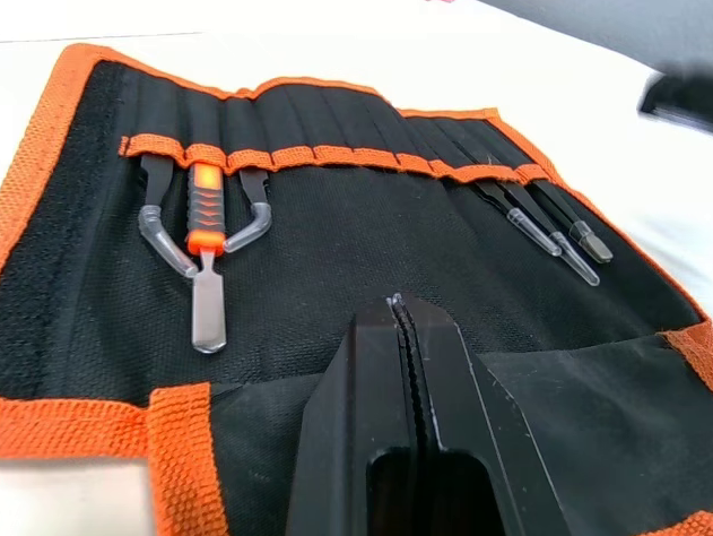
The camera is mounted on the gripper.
the surface at (124, 309) range from camera (inches): 3.9
the surface at (400, 132) z distance from camera (inches): 7.6
the surface at (541, 149) observed depth (inches): 9.4
the surface at (561, 248) distance to camera (inches): 6.4
less depth (the surface at (279, 284) vs the surface at (438, 352)): surface at (438, 352)
